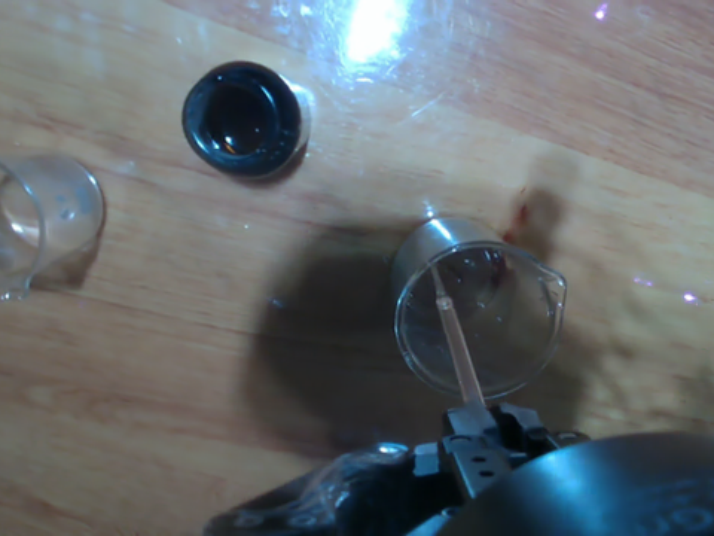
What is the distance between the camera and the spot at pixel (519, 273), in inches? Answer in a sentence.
The range from the camera to the spot at pixel (519, 273) is 16.4 in.

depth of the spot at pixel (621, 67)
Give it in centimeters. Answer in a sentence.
The spot at pixel (621, 67) sits 39.2 cm from the camera.

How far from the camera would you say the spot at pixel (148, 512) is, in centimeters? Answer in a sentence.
Relative to the camera, the spot at pixel (148, 512) sits at a depth of 45.4 cm.

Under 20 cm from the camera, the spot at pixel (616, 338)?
no

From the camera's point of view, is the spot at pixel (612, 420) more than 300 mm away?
yes

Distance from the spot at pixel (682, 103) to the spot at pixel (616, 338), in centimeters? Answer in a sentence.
The distance of the spot at pixel (616, 338) from the spot at pixel (682, 103) is about 14.9 cm.

